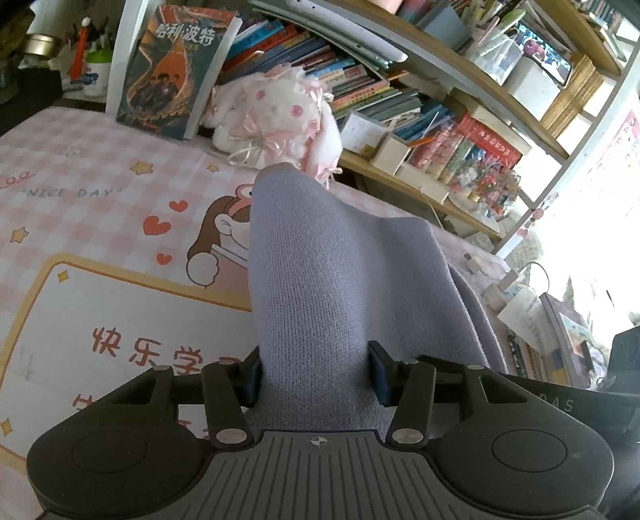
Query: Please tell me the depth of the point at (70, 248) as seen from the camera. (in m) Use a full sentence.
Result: The point at (70, 248) appears at a camera distance of 0.23 m.
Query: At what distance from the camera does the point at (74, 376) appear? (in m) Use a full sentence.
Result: The distance from the camera to the point at (74, 376) is 0.16 m.
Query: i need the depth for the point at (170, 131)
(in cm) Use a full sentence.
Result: The distance from the camera to the point at (170, 131) is 42 cm.
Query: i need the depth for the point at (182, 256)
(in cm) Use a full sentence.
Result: The z-distance from the camera to the point at (182, 256) is 29 cm.
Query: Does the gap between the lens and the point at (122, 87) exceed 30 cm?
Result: yes
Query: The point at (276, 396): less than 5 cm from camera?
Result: no
